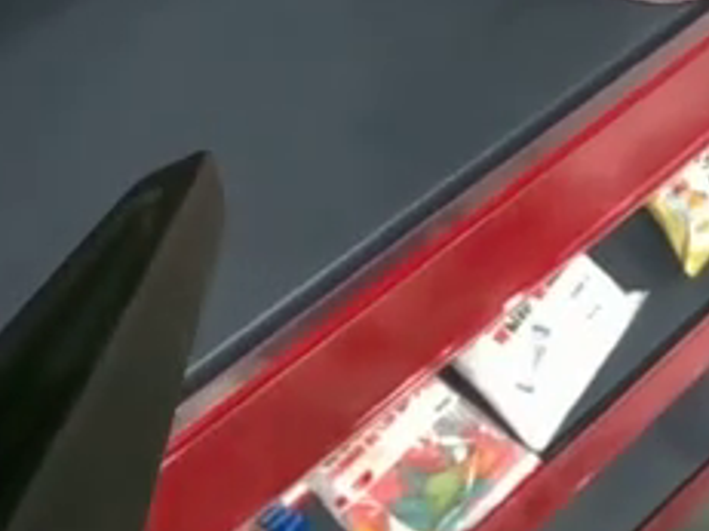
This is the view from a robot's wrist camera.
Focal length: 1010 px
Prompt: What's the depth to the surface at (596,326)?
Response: 695 millimetres.

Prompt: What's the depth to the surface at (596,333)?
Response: 694 millimetres.

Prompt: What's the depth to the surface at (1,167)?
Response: 318 millimetres.

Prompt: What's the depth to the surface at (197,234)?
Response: 120 millimetres.

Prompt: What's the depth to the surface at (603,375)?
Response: 695 millimetres.

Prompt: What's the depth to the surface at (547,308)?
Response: 691 millimetres.

